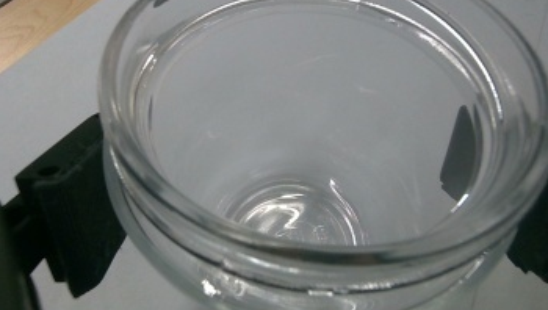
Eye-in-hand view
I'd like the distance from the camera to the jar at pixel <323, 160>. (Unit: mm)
~166 mm
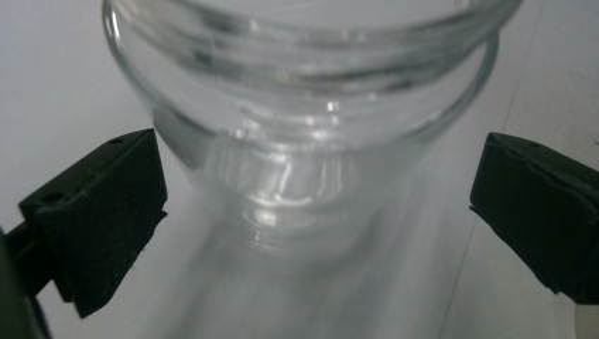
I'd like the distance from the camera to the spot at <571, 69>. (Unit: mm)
~194 mm
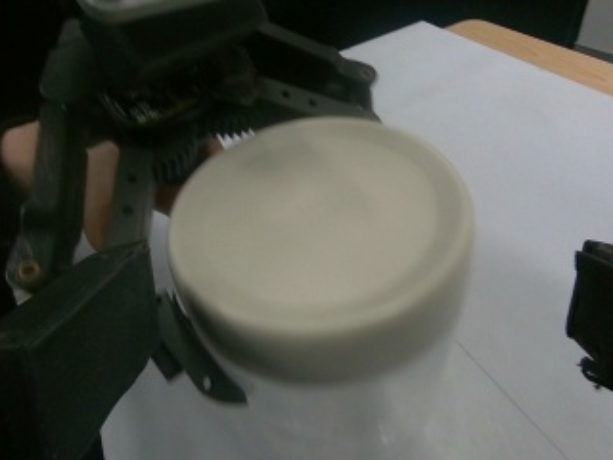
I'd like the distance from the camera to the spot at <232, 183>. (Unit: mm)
~124 mm
